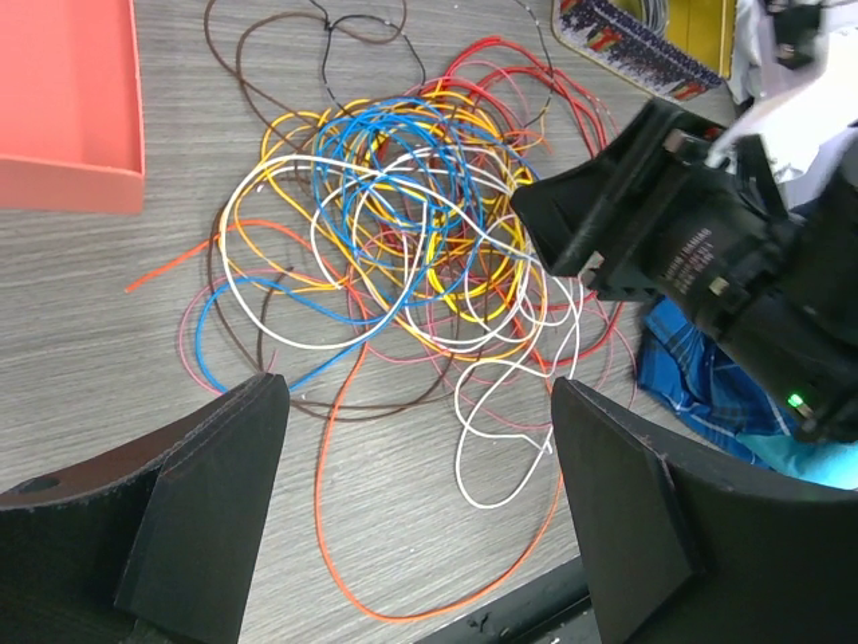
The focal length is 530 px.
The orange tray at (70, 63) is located 27 cm from the end effector's fingertips.
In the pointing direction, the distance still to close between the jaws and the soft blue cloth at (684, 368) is 18 cm.
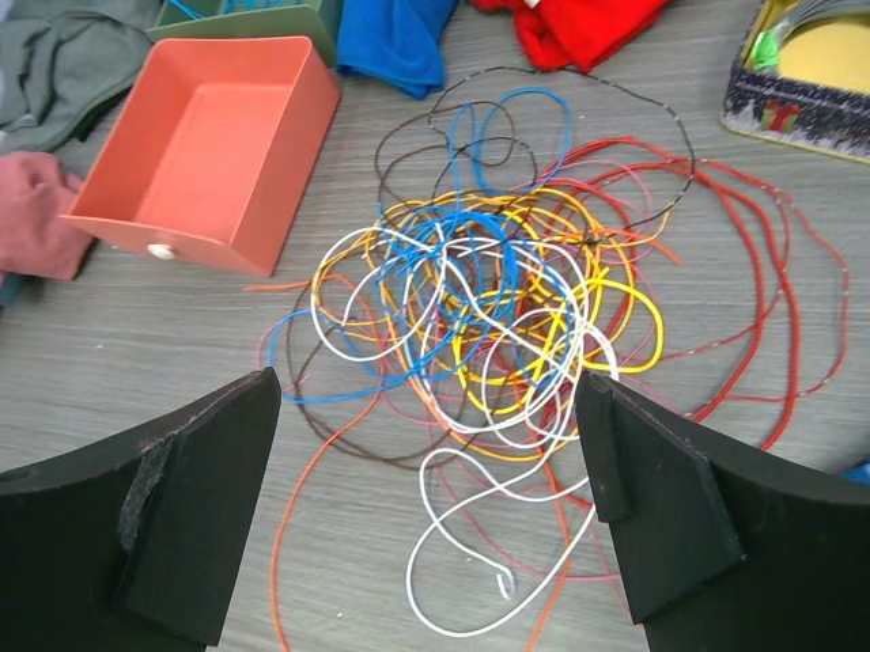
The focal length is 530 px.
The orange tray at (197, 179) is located 45 cm from the end effector's fingertips.
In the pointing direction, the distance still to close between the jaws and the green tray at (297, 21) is 41 cm.
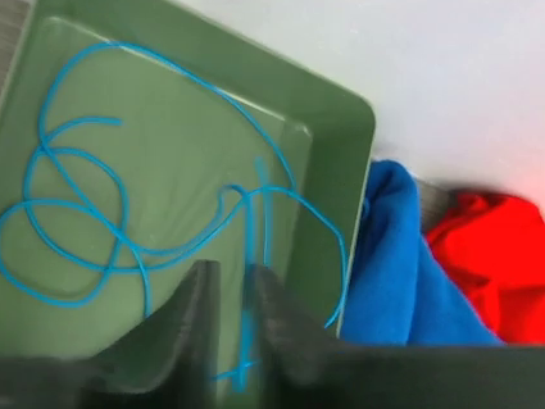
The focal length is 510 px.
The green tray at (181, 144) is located 15 cm from the end effector's fingertips.
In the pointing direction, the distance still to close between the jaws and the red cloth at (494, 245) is 12 cm.
